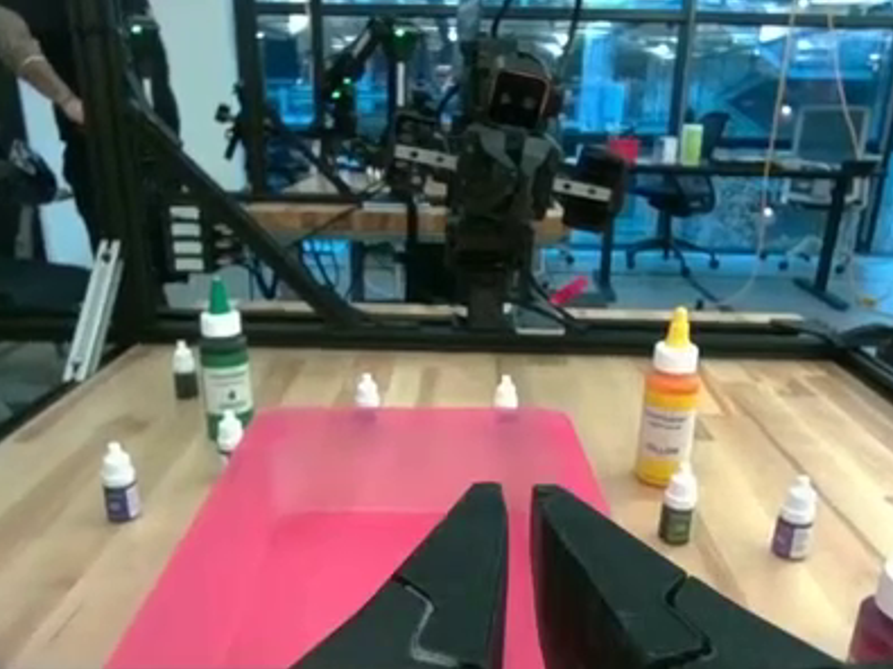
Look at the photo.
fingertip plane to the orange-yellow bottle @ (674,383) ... 0.35 metres
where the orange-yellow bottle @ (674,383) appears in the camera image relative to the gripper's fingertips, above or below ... above
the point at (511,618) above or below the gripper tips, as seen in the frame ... below
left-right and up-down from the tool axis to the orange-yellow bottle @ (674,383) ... 0.12 metres right, then 0.10 metres down
